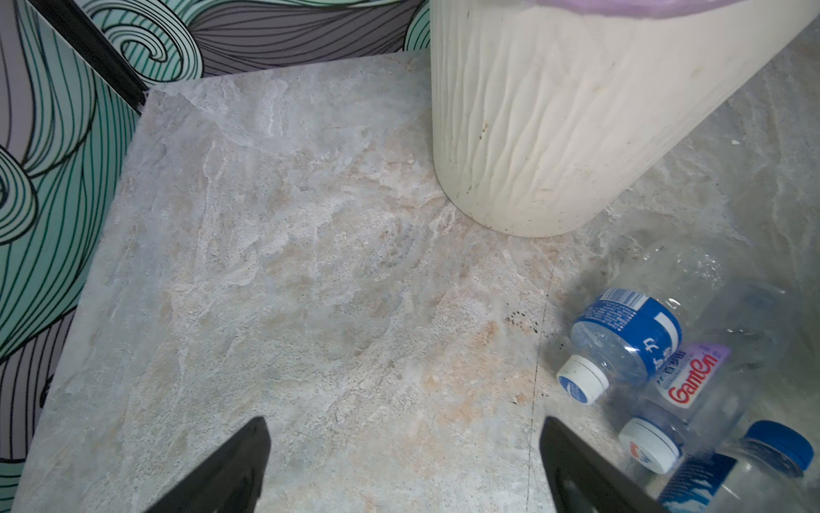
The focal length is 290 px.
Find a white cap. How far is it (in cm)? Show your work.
Location: (582, 378)
Endpoints: (568, 392), (596, 365)
Size in the image = sqrt((596 - 568)^2 + (392 - 365)^2) = 39 px
Actual size ≈ 2.9 cm
Depth = focal length * actual size / size in the image = 290 * 2.9 / 39 = 21.6 cm
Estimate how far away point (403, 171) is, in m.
0.37
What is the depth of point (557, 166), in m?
0.22
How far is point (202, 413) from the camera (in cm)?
26.8
